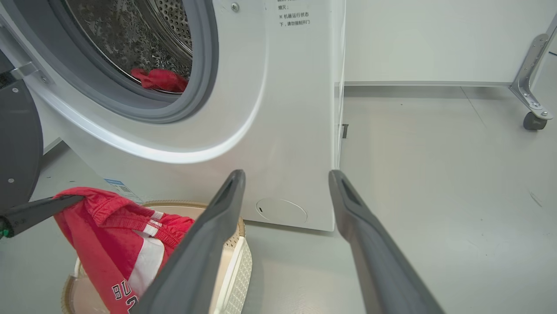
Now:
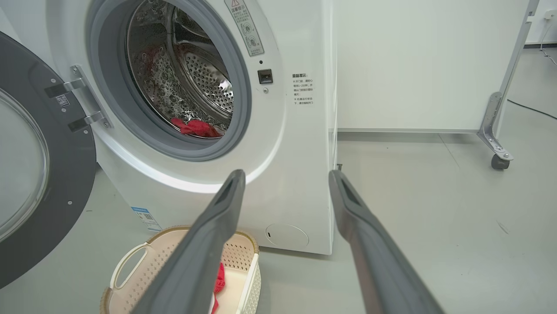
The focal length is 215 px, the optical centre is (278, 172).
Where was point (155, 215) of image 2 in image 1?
[131, 188]
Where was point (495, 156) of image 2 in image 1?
[530, 114]
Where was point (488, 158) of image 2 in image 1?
[520, 116]
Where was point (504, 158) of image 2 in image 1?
[542, 116]
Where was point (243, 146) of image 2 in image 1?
[216, 101]
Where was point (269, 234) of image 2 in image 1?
[260, 209]
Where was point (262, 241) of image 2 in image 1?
[252, 216]
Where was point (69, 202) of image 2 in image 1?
[10, 180]
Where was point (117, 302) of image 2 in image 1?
[82, 292]
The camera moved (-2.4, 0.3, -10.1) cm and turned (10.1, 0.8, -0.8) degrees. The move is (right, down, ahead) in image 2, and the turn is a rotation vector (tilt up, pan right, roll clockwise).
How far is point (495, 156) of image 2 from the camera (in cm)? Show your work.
Match in image 1: (530, 114)
Lens distortion: too large to triangulate
Depth by eye ≈ 73.1 cm
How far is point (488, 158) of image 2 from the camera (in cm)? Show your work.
Match in image 1: (520, 116)
Lens distortion: too large to triangulate
Depth by eye ≈ 79.7 cm
